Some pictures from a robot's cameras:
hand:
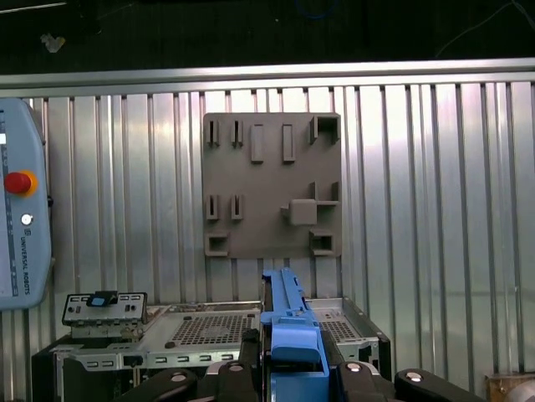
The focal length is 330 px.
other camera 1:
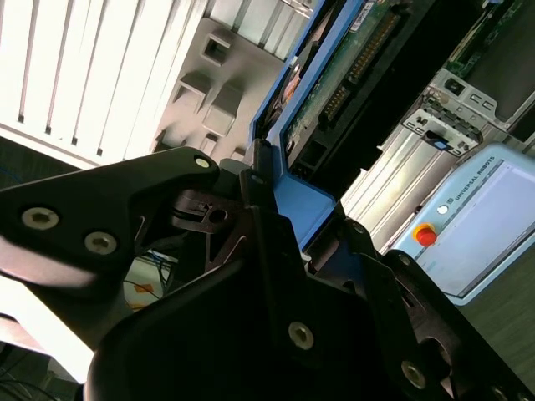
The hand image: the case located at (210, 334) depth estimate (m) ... 0.37
